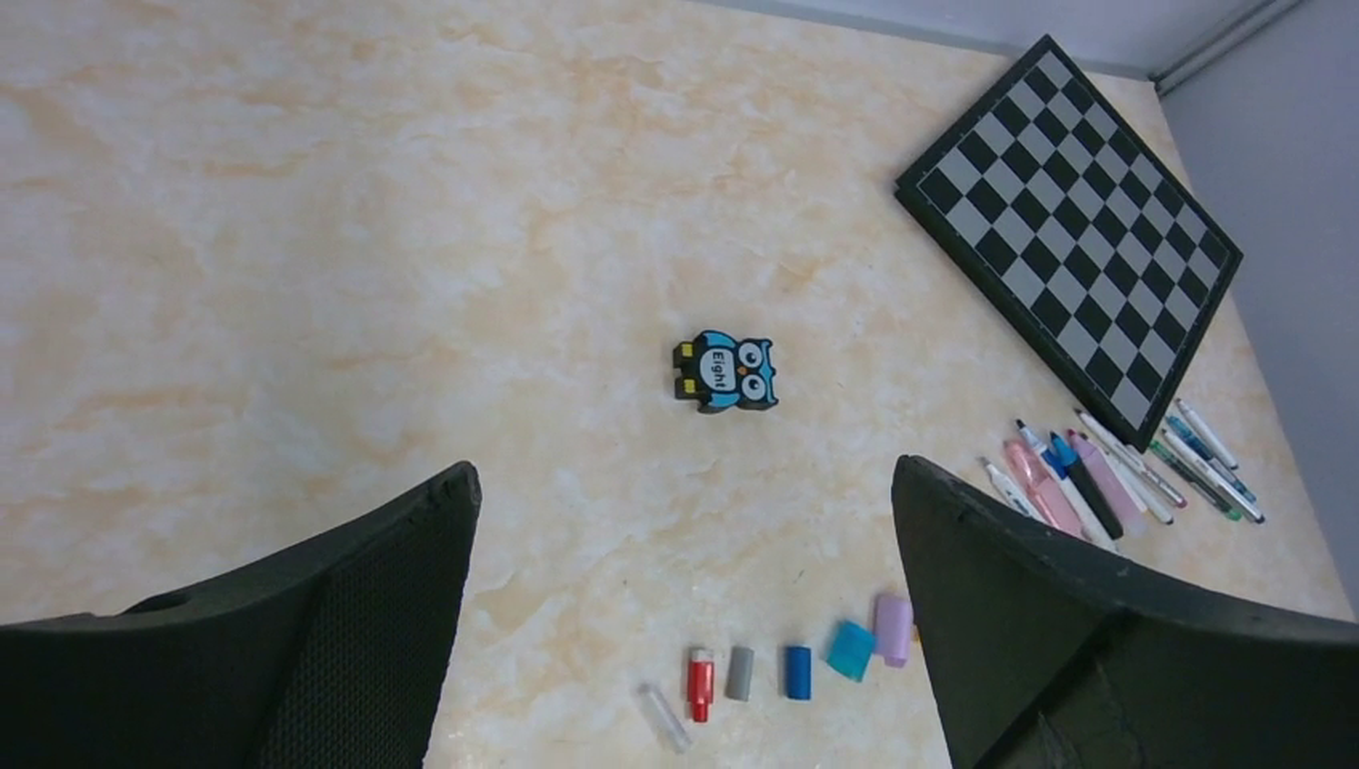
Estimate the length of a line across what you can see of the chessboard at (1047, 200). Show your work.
True span ≈ 31.4 cm
Edges: (968, 112), (1190, 358)
Apparent span = √((1190 − 968)² + (358 − 112)²) = 331 px
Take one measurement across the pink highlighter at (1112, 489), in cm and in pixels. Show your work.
True span ≈ 10.1 cm
Edges: (1073, 431), (1141, 533)
Apparent span = √((1141 − 1073)² + (533 − 431)²) = 123 px
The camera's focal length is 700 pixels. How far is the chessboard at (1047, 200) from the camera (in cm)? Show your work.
Depth = focal length × true span / apparent span = 700 × 31.4 / 331 = 66.4 cm
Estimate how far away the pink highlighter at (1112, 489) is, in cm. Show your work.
Depth = focal length × true span / apparent span = 700 × 10.1 / 123 = 57.5 cm
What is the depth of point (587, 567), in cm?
41.8
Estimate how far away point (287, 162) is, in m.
0.42
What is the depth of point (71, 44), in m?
0.40
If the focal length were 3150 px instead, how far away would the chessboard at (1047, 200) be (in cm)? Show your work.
Depth = focal length × true span / apparent span = 3150 × 31.4 / 331 = 298.8 cm
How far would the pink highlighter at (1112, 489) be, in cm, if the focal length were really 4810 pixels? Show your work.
Depth = focal length × true span / apparent span = 4810 × 10.1 / 123 = 395.0 cm
